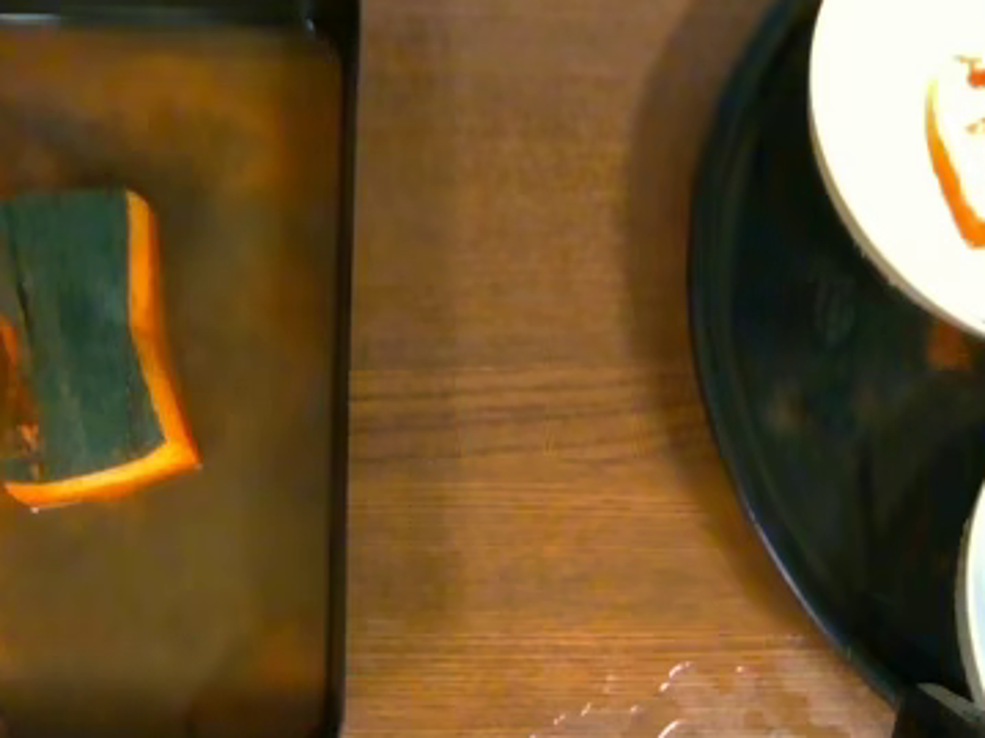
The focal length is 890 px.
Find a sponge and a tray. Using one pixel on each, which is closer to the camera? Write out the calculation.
Sponge: pixel (67, 262), depth ≈ 27.4 cm
Tray: pixel (868, 407), depth ≈ 30.5 cm
Compare the depths: 27.4 < 30.5
Answer: sponge
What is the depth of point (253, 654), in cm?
28.2
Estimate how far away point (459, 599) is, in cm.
29.1
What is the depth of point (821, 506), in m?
0.298
